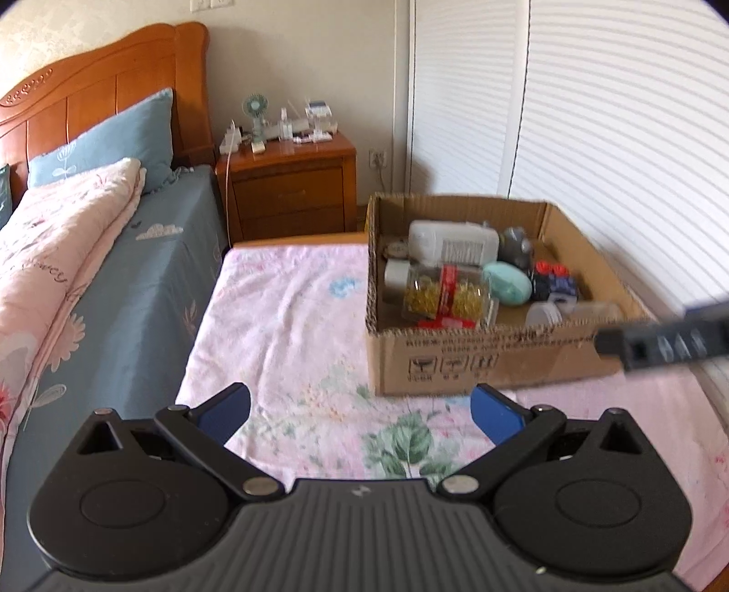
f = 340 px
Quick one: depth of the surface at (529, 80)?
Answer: 58.1 centimeters
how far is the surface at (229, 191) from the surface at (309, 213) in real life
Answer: 29.5 centimeters
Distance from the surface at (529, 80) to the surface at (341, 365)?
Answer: 75.1 centimeters
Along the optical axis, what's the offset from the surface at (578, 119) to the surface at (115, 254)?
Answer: 14.6 centimeters
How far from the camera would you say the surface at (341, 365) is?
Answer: 30.4 centimeters
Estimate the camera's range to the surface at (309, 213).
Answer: 117.3 centimeters
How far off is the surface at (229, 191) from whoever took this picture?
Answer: 103.1 centimeters
